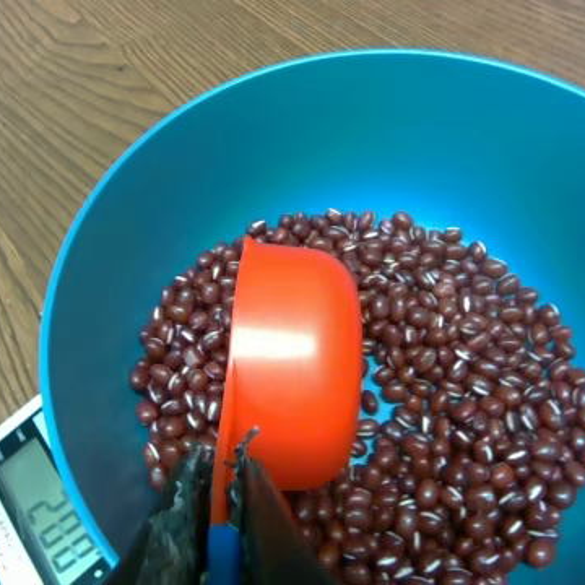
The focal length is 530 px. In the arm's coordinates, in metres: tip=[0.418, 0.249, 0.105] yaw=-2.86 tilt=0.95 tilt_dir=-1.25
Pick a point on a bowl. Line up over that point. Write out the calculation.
Bowl: at (457, 138)
Going straight down, the gripper lands at: (255, 539)
Gap right in the picture ≈ 0.071 m
Gap up in the picture ≈ 0.111 m
Picture right, in the arm's axes = (cos(yaw), sin(yaw)) = (cos(-2.86), sin(-2.86)) = (-0.961, -0.278)
Picture up, in the arm's axes = (-sin(yaw), cos(yaw)) = (0.278, -0.961)
Move = gap right × picture right + gap up × picture up = 0.071 × (-0.961, -0.278) + 0.111 × (0.278, -0.961) = (-0.037, -0.126) m
Target = tip + move = (0.418, 0.249) + (-0.037, -0.126) = (0.381, 0.123) m
Distance to move = √((-0.037)² + (-0.126)²) = 0.131 m
Lined up already (within 0.02 m)? 0.131 ≥ 0.02, so no
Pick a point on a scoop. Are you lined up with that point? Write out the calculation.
Scoop: at (294, 350)
Going straight down, the gripper lands at: (255, 539)
Gap right in the picture ≈ 0.012 m
Gap up in the picture ≈ 0.028 m
Picture right, in the arm's axes = (cos(yaw), sin(yaw)) = (cos(-2.86), sin(-2.86)) = (-0.961, -0.278)
Picture up, in the arm's axes = (-sin(yaw), cos(yaw)) = (0.278, -0.961)
Move = gap right × picture right + gap up × picture up = 0.012 × (-0.961, -0.278) + 0.028 × (0.278, -0.961) = (-0.004, -0.030) m
Target = tip + move = (0.418, 0.249) + (-0.004, -0.030) = (0.414, 0.219) m
Distance to move = √((-0.004)² + (-0.030)²) = 0.030 m
Lined up (within 0.02 m)? 0.030 ≥ 0.02, so no
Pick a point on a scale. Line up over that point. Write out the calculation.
Scale: at (20, 530)
Going straight down, the gripper lands at: (255, 539)
Gap right in the picture ≈ -0.083 m
Gap up in the picture ≈ 0.002 m
Picture right, in the arm's axes = (cos(yaw), sin(yaw)) = (cos(-2.86), sin(-2.86)) = (-0.961, -0.278)
Picture up, in the arm's axes = (-sin(yaw), cos(yaw)) = (0.278, -0.961)
Move = gap right × picture right + gap up × picture up = -0.083 × (-0.961, -0.278) + 0.002 × (0.278, -0.961) = (0.080, 0.021) m
Target = tip + move = (0.418, 0.249) + (0.080, 0.021) = (0.498, 0.270) m
Distance to move = √(0.080² + 0.021²) = 0.083 m
Lined up already (within 0.02 m)? 0.083 ≥ 0.02, so no
